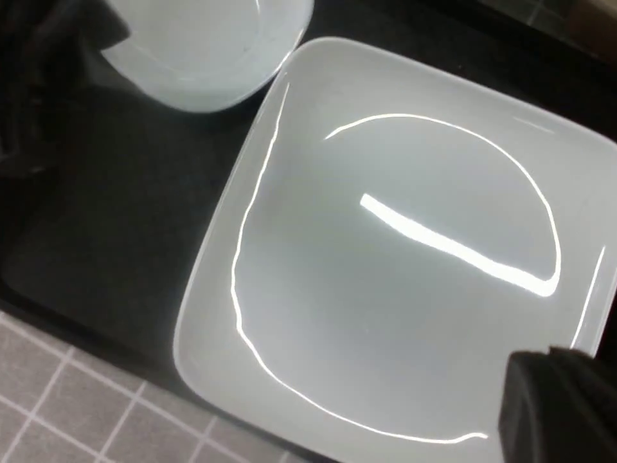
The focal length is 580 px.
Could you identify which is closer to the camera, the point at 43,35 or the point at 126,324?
the point at 43,35

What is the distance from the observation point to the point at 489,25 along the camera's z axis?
381mm

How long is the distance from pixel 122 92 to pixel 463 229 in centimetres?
23.4

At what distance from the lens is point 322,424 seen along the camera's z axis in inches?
13.66

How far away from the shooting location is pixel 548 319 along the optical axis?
356 mm

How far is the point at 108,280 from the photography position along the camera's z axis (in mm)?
367

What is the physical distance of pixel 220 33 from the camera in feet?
1.242

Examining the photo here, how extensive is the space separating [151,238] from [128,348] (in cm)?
6.9

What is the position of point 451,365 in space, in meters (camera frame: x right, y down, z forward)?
(0.088, 0.083, 0.355)

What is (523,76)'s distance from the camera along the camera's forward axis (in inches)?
14.98

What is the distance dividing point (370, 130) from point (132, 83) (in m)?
0.148

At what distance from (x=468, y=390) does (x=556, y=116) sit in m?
0.177

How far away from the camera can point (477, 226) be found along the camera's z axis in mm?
365

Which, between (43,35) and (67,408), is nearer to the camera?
(43,35)

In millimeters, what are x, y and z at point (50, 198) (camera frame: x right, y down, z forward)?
(-161, -21, 374)

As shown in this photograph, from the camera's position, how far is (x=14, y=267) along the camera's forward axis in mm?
369

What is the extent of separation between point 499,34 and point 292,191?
0.172m

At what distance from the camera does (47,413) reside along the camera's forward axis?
359 mm

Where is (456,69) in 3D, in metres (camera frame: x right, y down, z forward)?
(0.097, -0.106, 0.382)

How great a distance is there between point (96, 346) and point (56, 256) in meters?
0.061
